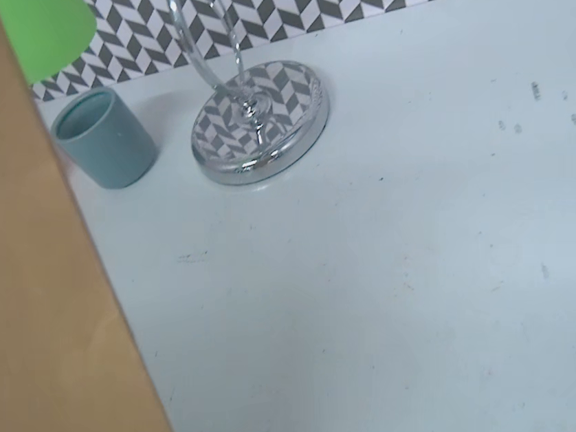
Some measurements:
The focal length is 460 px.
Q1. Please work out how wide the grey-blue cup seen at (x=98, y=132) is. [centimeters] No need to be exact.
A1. The grey-blue cup seen at (x=98, y=132): about 10 centimeters.

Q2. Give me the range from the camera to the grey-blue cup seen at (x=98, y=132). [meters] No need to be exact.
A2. Its depth is about 0.44 meters.

